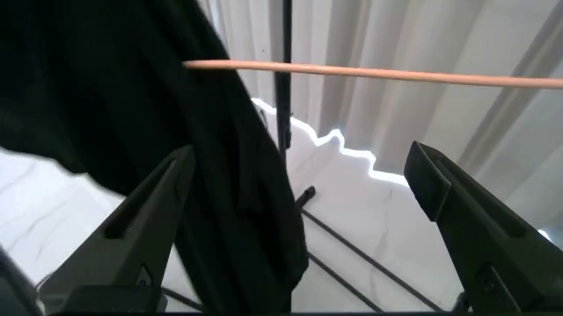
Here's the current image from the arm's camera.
The additional distance from the camera to the spot at [361, 93], beyond the spot at [286, 126], is 0.313 meters.
Seen from the camera, the spot at [374, 199] lies at a depth of 1.298 meters.
The spot at [432, 262] and the spot at [286, 126] sit about 0.813 meters from each other.
